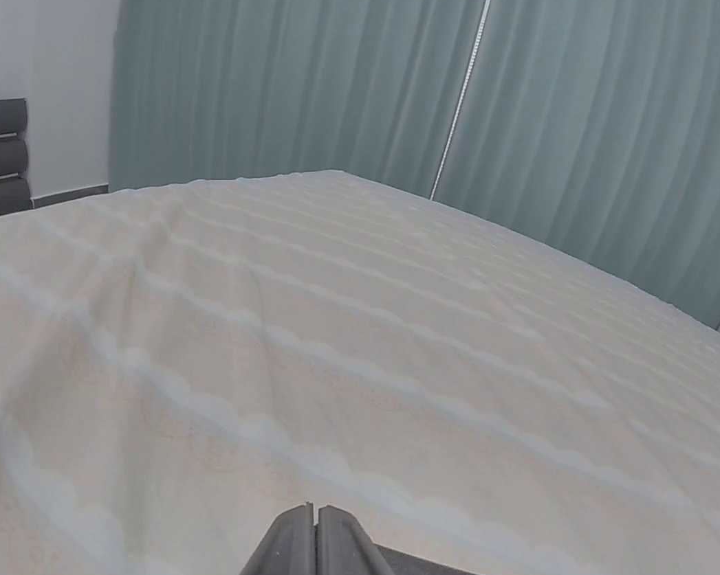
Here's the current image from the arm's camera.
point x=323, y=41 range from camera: 1.200 m.
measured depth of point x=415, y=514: 0.128 m.
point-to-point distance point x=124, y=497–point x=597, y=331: 0.498 m.
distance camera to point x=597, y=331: 0.412 m.
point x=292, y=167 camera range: 1.394 m.
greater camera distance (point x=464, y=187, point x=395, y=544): Point x=464, y=187.
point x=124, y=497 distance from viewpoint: 0.096 m.
